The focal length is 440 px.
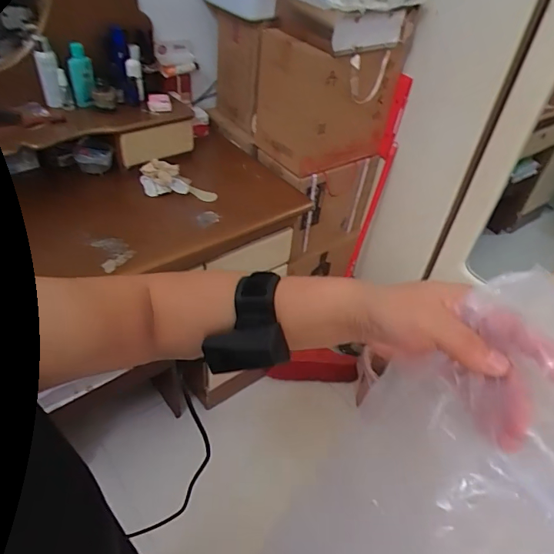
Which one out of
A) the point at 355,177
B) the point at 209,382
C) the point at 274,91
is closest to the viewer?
the point at 274,91

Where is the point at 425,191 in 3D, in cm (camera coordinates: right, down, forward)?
(53.0, -30.4, 157.2)

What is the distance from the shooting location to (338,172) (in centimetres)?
130.7

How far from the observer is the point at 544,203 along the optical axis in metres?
2.509

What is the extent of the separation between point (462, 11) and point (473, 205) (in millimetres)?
485

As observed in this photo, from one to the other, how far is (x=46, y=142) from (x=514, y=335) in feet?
3.653

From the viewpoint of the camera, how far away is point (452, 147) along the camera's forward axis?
1.443 m

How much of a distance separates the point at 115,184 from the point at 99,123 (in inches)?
5.96

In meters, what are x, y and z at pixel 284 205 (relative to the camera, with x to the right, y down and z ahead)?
(0.019, -0.185, 1.130)

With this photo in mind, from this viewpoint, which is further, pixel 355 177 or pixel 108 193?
pixel 355 177

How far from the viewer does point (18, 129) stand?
102.4 cm

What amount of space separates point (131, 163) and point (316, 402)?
92.8cm

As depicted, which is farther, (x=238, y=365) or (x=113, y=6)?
(x=113, y=6)

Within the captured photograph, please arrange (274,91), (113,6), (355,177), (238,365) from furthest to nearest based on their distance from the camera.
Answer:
1. (355,177)
2. (274,91)
3. (113,6)
4. (238,365)

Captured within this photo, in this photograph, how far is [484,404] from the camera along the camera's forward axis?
0.938ft

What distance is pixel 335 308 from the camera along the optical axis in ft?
1.149

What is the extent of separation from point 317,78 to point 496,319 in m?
0.930

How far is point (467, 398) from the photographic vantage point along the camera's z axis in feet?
0.966

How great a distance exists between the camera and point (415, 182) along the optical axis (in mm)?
1567

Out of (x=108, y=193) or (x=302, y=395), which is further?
(x=302, y=395)

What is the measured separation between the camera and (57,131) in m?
1.068

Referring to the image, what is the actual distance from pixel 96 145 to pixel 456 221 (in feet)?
3.343

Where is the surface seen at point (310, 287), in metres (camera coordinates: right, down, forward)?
(0.028, 0.009, 0.363)
